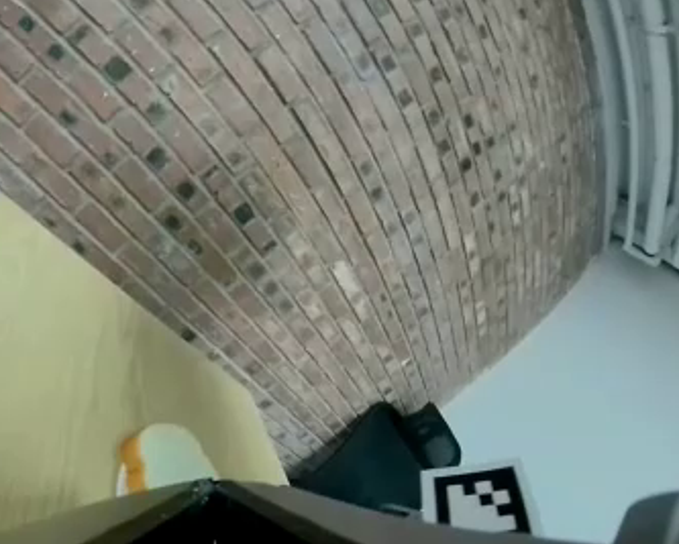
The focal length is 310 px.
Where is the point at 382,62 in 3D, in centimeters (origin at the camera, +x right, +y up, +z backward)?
(13.0, 49.3, -72.0)

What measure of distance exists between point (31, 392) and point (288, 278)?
2.223 feet

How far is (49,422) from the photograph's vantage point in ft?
0.46

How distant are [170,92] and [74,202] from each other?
11.76 inches

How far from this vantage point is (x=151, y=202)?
56.2cm

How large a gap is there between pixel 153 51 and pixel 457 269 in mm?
1077

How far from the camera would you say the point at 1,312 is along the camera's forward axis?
0.512 feet

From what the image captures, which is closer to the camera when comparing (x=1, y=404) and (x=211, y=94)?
(x=1, y=404)

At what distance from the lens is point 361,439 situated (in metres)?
1.17

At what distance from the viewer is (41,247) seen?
0.28m

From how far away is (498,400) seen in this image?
4.979ft

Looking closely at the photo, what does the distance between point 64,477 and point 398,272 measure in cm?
95.8

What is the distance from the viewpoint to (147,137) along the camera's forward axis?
0.52m

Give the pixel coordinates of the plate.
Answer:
(176, 457)

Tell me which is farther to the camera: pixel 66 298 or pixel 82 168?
pixel 82 168

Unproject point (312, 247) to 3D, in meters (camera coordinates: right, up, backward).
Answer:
(-0.065, 0.063, -0.810)

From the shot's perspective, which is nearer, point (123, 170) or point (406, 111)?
point (123, 170)

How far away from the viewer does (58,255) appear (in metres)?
0.30
